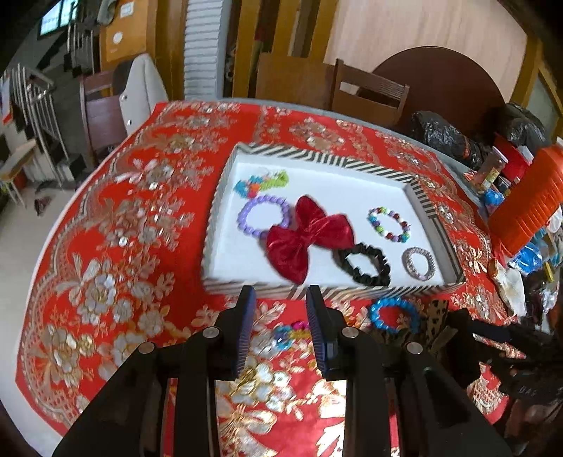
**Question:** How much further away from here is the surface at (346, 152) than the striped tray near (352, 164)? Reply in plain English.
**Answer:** 85mm.

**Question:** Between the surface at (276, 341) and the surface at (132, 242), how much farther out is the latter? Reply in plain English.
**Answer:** Something like 34mm.

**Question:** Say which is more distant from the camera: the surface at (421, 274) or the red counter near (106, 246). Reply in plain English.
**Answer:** Probably the surface at (421, 274).

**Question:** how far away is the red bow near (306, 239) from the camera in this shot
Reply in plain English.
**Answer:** 233mm or so.

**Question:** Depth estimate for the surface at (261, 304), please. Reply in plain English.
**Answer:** Somewhere near 203mm.

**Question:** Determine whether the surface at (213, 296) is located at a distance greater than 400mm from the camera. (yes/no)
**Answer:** no

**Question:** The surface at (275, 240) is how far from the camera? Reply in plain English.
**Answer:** The camera is 221mm from the surface at (275, 240).

